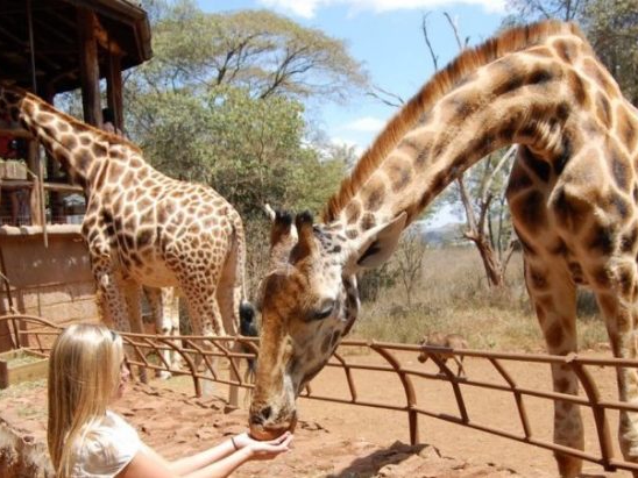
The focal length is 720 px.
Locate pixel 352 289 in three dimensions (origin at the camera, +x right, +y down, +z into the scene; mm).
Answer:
(134, 203, 2925)

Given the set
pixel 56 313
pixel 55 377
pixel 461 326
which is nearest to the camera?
pixel 55 377

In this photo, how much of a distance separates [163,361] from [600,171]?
4367 millimetres

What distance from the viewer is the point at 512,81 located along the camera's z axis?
339cm

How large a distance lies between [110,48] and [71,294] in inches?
158

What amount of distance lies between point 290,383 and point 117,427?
0.68 metres

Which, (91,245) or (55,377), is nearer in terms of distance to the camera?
(55,377)

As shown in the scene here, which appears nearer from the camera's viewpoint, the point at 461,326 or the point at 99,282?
the point at 99,282

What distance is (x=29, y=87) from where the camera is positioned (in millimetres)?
13046

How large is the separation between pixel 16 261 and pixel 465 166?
6.94 metres

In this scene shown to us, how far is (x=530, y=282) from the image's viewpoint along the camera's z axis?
3762 mm

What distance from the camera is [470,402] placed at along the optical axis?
29.5 feet

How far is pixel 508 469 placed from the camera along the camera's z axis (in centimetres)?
355

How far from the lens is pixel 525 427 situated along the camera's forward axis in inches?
139

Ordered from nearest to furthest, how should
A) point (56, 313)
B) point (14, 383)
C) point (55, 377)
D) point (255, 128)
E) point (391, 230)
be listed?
point (55, 377), point (391, 230), point (14, 383), point (56, 313), point (255, 128)

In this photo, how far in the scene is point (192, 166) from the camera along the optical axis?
17.2 m

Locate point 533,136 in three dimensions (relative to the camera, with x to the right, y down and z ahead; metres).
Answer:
(1.00, -0.48, 3.38)

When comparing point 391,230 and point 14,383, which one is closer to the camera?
point 391,230

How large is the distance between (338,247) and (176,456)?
2240mm

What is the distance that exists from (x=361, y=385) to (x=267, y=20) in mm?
17189

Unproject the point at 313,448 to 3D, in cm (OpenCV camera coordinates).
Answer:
(-3, 125, 431)

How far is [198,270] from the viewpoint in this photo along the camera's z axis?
701 centimetres

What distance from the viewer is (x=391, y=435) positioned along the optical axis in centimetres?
769
